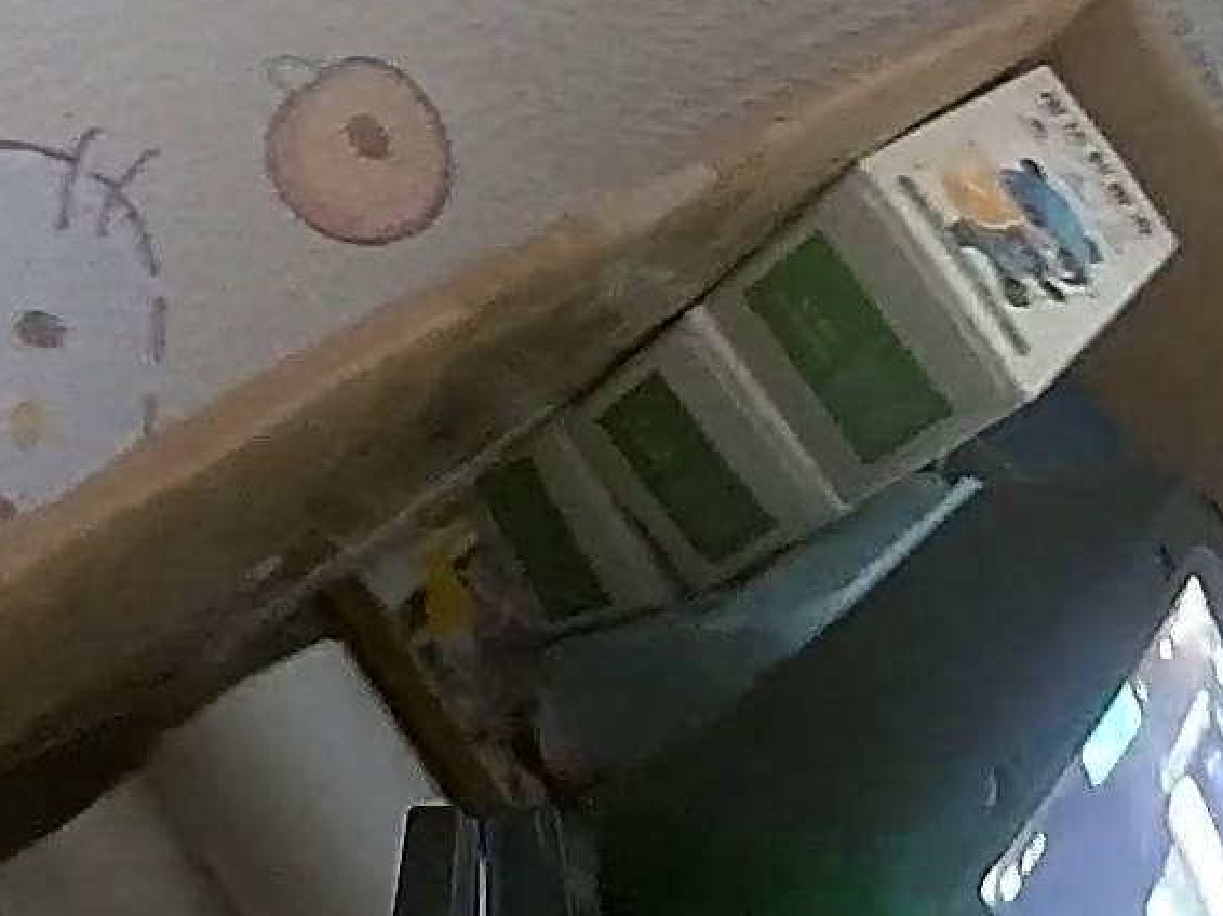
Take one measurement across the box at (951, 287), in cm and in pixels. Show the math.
True span ≈ 4.8 cm
Edges: (859, 164), (1031, 394)
Apparent span = sqrt((1031 - 859)^2 + (394 - 164)^2) = 287 px
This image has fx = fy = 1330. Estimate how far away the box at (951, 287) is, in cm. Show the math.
Distance from the camera = focal length * true span / apparent span = 1330 * 4.8 / 287 = 22.2 cm
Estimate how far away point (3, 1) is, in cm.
31.5
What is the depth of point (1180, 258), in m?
0.264
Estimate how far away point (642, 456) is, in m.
0.268
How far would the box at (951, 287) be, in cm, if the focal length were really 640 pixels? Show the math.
Distance from the camera = focal length * true span / apparent span = 640 * 4.8 / 287 = 10.7 cm
